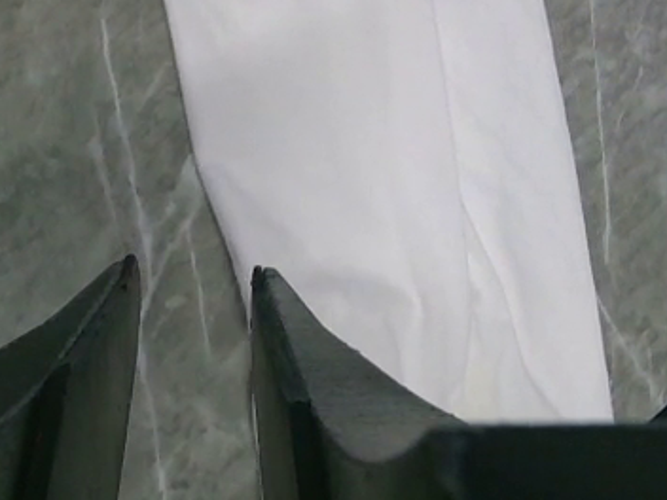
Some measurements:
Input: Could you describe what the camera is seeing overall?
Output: A piece of white fabric, apparently folded, lies on a grey-green surface with pale, marble-like veins. Two dark, pointed gripper fingers reach in from the bottom, one of them overlapping the left edge of the cloth.
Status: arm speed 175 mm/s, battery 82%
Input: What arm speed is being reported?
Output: The reported arm speed is 175 mm/s.
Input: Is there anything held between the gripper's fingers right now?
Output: No, nothing is clearly held.
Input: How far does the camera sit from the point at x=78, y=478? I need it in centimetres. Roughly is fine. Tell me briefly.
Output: It's roughly 9 centimetres from the lens.
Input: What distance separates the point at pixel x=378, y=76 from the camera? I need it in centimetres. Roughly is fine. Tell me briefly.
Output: It's 36 centimetres away.
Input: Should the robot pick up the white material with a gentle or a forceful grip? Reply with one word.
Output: Gentle
